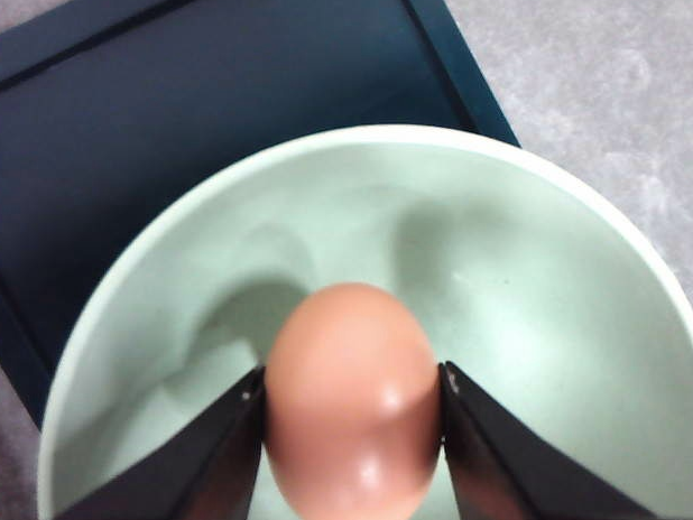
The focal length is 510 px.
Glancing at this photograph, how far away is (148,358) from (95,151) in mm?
65

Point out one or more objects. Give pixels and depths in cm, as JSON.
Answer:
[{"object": "egg", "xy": [356, 398], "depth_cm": 10.5}, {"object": "green bowl", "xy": [524, 281], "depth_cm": 14.0}]

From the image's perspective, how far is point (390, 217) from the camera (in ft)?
0.481

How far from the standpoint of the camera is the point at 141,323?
0.375 feet

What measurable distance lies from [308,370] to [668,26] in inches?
6.50

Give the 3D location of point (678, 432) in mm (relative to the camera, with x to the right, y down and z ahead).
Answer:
(70, 36, 106)

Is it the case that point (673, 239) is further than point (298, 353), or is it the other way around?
point (673, 239)

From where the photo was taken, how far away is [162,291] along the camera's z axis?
0.379ft

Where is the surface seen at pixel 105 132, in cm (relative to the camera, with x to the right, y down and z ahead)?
(-6.9, -3.7, 14.9)

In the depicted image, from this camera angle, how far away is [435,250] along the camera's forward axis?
0.498ft

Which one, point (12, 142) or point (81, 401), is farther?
point (12, 142)

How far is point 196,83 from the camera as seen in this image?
0.151 meters

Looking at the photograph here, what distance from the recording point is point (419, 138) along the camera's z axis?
0.099m

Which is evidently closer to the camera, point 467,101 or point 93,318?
point 93,318

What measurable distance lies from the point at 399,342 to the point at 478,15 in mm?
112

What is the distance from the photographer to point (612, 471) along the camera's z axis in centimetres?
11.9

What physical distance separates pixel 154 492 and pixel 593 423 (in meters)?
0.103

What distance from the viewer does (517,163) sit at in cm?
10.1
